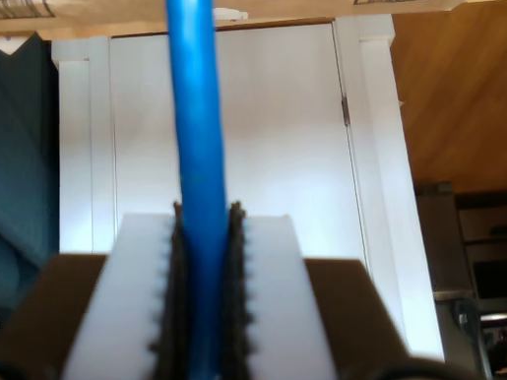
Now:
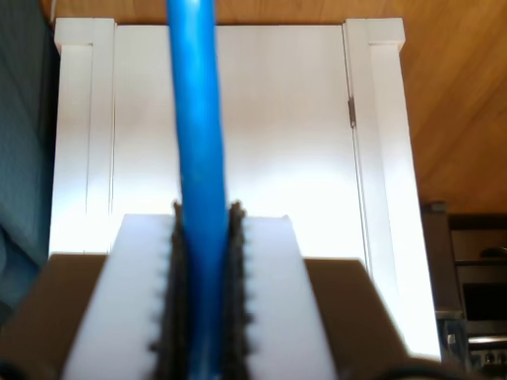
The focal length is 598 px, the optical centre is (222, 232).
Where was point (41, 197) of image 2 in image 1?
[49, 213]
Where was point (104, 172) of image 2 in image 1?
[108, 184]
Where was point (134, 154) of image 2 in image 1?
[135, 164]
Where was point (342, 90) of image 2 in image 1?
[334, 89]
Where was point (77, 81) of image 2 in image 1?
[76, 96]
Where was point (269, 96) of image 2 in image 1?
[263, 100]
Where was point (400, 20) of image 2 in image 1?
[389, 15]
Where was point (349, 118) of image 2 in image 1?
[343, 117]
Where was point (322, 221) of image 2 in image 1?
[321, 221]
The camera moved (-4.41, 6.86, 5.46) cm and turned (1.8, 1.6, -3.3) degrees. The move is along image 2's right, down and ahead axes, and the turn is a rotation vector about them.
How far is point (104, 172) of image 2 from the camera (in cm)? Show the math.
In image 1: (108, 184)
Lens distortion: small
Corrected for the turn = (108, 184) rotated by (-1.8, -1.6, 3.3) degrees = (93, 196)
Disparity in y = 196 - 172 = 24 px
Pixels from centre = 196 - 232 = -36 px
Depth = (focal length * move down - pixels from centre * move ahead) / disparity = (598 * 6.86 - (-36) * 5.46) / 24 = (4102.28 - (-196.56)) / 24 = 4298.84 / 24 = 179.1 cm
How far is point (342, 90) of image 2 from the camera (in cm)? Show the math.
In image 1: (334, 89)
Lens distortion: small
Corrected for the turn = (334, 89) rotated by (-1.8, -1.6, 3.3) degrees = (324, 115)
Disparity in y = 115 - 90 = 25 px
Pixels from centre = 115 - 232 = -117 px
Depth = (focal length * move down - pixels from centre * move ahead) / disparity = (598 * 6.86 - (-117) * 5.46) / 25 = (4102.28 - (-638.82)) / 25 = 4741.1 / 25 = 189.6 cm
